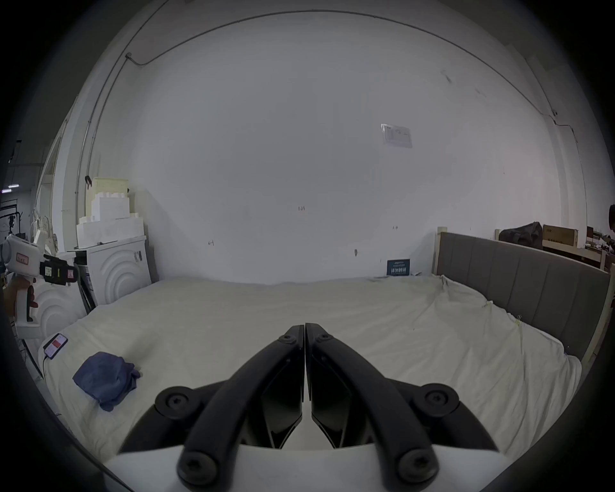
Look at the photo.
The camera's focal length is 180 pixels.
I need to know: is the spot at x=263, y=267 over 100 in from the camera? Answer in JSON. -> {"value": false}
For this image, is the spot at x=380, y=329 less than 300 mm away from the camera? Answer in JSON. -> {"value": false}
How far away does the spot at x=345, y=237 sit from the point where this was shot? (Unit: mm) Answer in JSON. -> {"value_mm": 1121}
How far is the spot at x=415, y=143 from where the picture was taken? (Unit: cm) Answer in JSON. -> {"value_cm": 100.0}
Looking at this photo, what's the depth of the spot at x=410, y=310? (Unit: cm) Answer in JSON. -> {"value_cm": 65.2}
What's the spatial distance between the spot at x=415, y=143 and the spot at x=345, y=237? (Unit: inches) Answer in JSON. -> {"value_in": 33.7}
